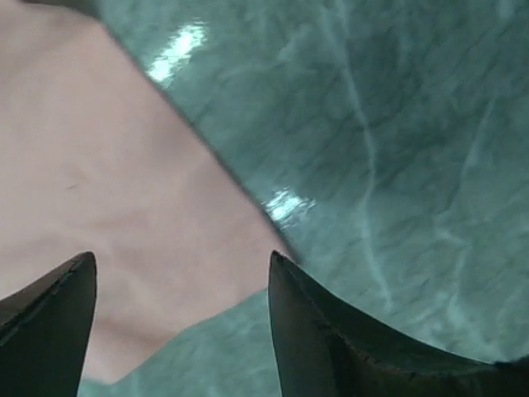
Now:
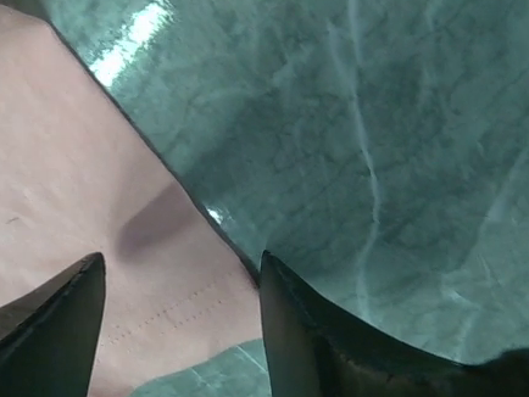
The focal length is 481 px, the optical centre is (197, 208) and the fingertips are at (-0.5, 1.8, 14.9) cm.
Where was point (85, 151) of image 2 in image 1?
[130, 124]
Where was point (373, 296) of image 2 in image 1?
[376, 239]
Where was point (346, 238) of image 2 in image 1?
[349, 187]
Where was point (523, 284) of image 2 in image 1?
[504, 221]
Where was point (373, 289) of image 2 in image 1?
[375, 232]
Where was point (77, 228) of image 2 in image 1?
[123, 191]
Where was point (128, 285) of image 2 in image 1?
[167, 239]
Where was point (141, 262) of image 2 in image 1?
[178, 217]
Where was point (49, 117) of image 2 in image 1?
[101, 98]
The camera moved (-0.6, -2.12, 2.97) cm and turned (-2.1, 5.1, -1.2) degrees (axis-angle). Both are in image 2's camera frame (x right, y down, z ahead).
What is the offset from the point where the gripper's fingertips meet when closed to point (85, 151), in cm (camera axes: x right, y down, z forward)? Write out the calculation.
Same point in image 1: (130, 124)
Lens distortion: small
With the camera's turn undone = (130, 124) rotated by (2.1, -5.1, 1.2) degrees = (87, 102)
Shift in y = 102 − 151 = -49 px
Pixels from centre = 102 − 208 = -106 px
Depth = (focal length × move down − pixels from centre × move ahead) ÷ shift = (481 × (-2.12) − (-106) × 2.97) ÷ (-49) = (-1019.72 − (-314.82)) ÷ (-49) = -704.9 ÷ (-49) = 14.4 cm
Right of the camera = (x − centre x) × depth ÷ focal length = (85 − 197) × 14.4 ÷ 481 = -3.4 cm
Down from the camera = (y − centre y) × depth ÷ focal length = (151 − 208) × 14.4 ÷ 481 = -1.7 cm
Offset = (right, down, depth) − fingertips = (-3.4, -1.7, 14.4) − (-0.5, 1.8, 14.9) = (-2.9, -3.5, -0.5) cm
Would closing now pinch that exact spot? no
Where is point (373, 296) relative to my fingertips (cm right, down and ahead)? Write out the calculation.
Same point in image 1: (376, 239)
Lens distortion: small
With the camera's turn undone = (376, 239) rotated by (2.1, -5.1, 1.2) degrees = (328, 224)
Shift in y = 224 − 296 = -72 px
Pixels from centre = 224 − 208 = 16 px
Depth = (focal length × move down − pixels from centre × move ahead) ÷ shift = (481 × (-2.12) − 16 × 2.97) ÷ (-72) = (-1019.72 − 47.52) ÷ (-72) = -1067.24 ÷ (-72) = 14.8 cm
Right of the camera = (x − centre x) × depth ÷ focal length = (373 − 197) × 14.8 ÷ 481 = 5.4 cm
Down from the camera = (y − centre y) × depth ÷ focal length = (296 − 208) × 14.8 ÷ 481 = 2.7 cm
Offset = (right, down, depth) − fingertips = (5.4, 2.7, 14.8) − (-0.5, 1.8, 14.9) = (5.9, 0.9, -0.1) cm
Would closing now pinch that exact spot? no
